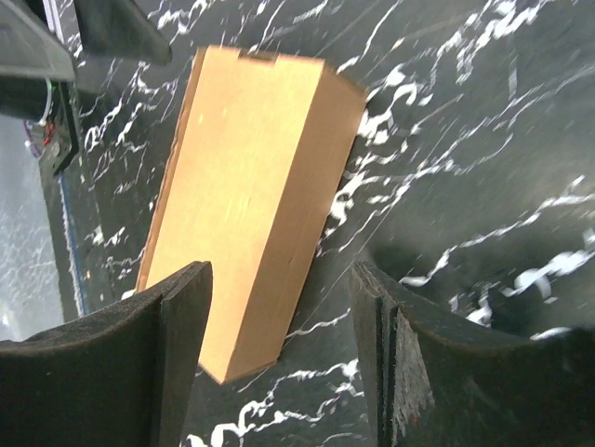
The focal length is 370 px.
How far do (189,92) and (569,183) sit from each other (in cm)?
21.4

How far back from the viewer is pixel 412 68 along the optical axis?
0.661 feet

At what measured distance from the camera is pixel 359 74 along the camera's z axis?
0.22 metres

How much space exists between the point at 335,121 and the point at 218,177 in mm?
74

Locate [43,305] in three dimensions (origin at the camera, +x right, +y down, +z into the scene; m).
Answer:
(-0.350, 0.108, 0.497)

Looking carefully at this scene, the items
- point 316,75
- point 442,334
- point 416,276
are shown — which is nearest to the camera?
point 442,334

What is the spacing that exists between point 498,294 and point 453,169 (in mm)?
65

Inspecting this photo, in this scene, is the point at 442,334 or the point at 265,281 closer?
the point at 442,334

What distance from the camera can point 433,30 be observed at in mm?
195

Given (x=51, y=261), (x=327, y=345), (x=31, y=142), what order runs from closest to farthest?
1. (x=327, y=345)
2. (x=51, y=261)
3. (x=31, y=142)

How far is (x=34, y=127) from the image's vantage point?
53.1cm

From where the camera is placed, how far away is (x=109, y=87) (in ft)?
1.34

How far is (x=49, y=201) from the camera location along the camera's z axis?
495mm

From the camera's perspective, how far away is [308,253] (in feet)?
0.73

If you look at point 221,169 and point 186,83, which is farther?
point 186,83

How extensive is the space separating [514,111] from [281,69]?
0.378ft

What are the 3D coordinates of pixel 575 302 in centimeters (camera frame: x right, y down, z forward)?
(11.9, 3.2, 15.4)

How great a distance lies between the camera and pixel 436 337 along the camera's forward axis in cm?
6.3

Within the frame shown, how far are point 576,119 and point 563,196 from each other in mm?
34

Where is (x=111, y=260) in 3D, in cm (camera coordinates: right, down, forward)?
(-20.0, 3.5, 38.8)

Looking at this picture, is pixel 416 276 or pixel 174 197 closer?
pixel 416 276

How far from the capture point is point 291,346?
24.3cm

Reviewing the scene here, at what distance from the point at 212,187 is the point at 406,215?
11.3 centimetres
